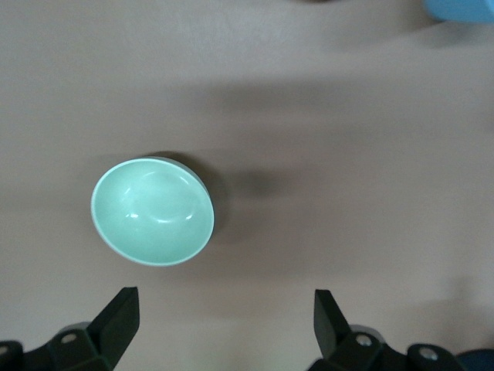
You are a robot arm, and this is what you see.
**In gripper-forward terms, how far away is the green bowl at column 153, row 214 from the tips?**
8.7 in

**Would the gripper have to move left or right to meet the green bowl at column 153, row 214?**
Left

